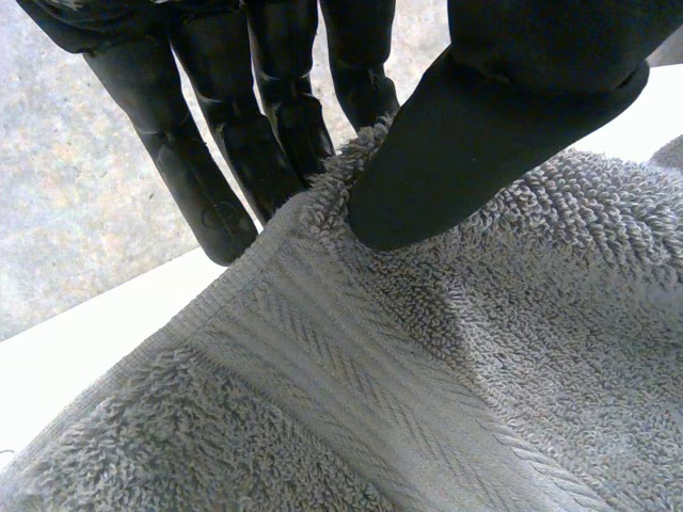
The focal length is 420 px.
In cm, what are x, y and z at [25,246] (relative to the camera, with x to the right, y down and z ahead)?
(-42.1, -1.7, 55.0)

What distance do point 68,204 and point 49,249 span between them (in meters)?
0.07

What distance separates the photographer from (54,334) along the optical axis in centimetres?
52.2

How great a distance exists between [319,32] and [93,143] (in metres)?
0.37

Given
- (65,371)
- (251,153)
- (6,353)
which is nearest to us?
(251,153)

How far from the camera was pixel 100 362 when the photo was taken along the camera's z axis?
16.35 inches

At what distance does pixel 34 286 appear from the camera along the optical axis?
22.28 inches

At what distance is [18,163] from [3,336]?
235 millimetres

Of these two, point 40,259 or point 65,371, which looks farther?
point 40,259

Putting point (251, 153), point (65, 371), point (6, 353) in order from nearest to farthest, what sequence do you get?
1. point (251, 153)
2. point (65, 371)
3. point (6, 353)

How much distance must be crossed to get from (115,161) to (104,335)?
9.75 inches

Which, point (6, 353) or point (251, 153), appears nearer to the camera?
point (251, 153)

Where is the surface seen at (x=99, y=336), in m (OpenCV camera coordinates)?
(-0.277, 0.088, 0.475)

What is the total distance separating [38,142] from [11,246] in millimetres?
142

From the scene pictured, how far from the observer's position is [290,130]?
5.70 inches

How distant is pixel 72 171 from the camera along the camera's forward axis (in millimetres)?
553

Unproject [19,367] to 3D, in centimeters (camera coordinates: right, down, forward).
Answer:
(-36.3, 12.1, 46.6)

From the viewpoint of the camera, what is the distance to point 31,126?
522 millimetres

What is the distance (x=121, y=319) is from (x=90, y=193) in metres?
0.19

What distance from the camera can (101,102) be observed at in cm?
55.0

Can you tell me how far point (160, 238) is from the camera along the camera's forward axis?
62.6 cm

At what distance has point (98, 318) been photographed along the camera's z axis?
524 mm

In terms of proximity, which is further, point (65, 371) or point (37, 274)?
point (37, 274)
